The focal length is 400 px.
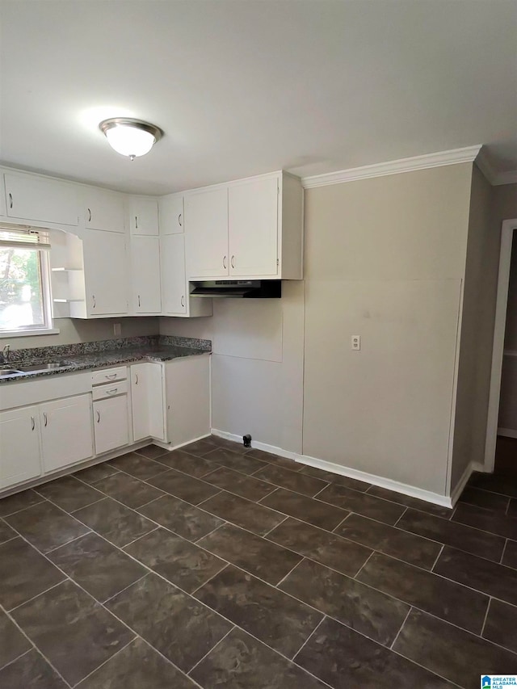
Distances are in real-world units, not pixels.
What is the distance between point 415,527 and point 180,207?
3.42 meters

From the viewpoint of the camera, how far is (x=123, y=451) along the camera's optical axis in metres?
3.95

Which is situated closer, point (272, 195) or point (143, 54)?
point (143, 54)

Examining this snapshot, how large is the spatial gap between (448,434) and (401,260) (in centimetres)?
133

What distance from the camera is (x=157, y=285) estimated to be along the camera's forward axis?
13.8 ft

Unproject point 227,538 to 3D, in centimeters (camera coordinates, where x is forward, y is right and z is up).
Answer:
(260, -20, -126)

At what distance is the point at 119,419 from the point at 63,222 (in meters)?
1.84

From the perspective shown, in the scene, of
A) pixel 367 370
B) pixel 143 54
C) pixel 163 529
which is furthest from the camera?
pixel 367 370

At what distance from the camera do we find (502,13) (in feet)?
4.47

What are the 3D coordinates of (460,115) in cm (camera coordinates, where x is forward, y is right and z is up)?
(215, 108, 123)

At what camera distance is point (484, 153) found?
8.87 feet

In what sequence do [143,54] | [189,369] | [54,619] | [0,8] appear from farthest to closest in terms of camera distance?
[189,369]
[54,619]
[143,54]
[0,8]

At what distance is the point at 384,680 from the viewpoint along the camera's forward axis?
5.46 feet

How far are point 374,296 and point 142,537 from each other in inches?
94.4

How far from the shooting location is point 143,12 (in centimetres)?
136

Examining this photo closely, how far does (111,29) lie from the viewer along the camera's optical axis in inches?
57.4

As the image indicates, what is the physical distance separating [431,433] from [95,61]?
300 centimetres

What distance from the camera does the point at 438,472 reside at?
118 inches

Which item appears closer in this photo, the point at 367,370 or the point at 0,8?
the point at 0,8

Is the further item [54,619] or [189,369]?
[189,369]

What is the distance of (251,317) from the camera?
394 cm

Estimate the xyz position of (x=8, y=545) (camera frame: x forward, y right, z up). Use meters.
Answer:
(2.53, -1.58, -1.27)

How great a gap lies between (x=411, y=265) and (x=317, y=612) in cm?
230
